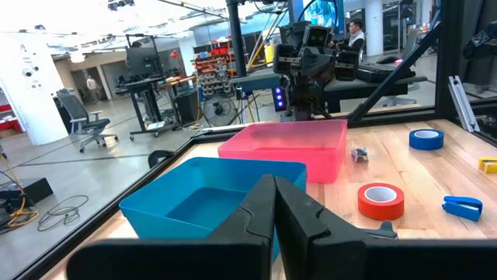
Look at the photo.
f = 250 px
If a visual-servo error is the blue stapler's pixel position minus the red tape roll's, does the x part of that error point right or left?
Right
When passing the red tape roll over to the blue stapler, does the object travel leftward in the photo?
No
